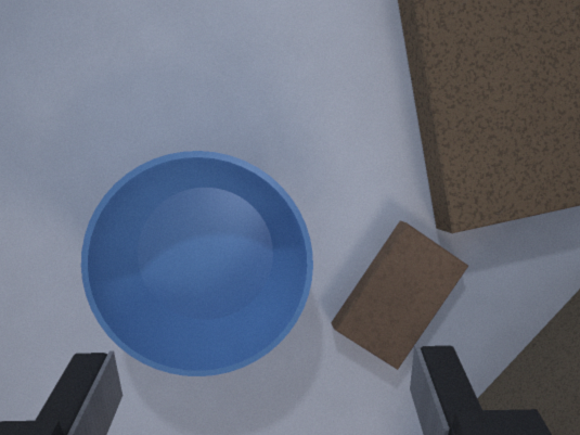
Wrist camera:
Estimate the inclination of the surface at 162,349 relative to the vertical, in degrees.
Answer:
15°
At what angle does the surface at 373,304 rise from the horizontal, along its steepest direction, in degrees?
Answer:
0°
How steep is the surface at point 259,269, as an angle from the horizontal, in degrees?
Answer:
0°
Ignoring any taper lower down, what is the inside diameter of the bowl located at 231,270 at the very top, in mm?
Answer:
83 millimetres
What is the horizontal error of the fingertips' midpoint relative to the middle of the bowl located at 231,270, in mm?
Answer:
38 millimetres
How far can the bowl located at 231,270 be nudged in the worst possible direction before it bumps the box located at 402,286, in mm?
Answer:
27 millimetres
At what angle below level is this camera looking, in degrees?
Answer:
83°
